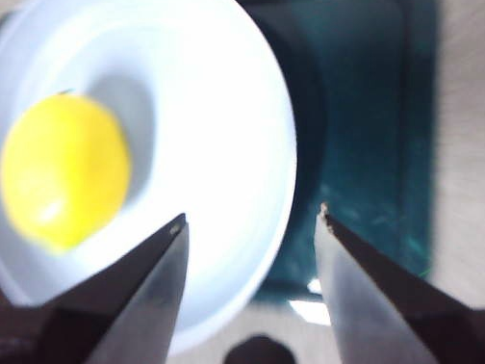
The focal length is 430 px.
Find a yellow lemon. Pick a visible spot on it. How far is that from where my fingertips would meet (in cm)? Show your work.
Where the fingertips would meet: at (256, 244), depth ≈ 12.3 cm
Yellow lemon: at (63, 171), depth ≈ 19.3 cm
Ahead = object depth − fingertip depth = 19.3 − 12.3 = 7.0 cm
Right of the fingertips ≈ -8.5 cm
Down from the fingertips ≈ -1.6 cm
Straight-line distance = √(ahead² + right² + down²) = √(7.0² + (-8.5)² + (-1.6)²) = 11.1 cm
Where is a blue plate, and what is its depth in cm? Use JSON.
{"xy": [217, 103], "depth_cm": 21.6}
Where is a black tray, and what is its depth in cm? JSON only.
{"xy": [370, 103], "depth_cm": 19.8}
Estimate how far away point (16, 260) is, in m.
0.244
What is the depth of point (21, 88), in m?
0.248
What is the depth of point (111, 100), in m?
0.241
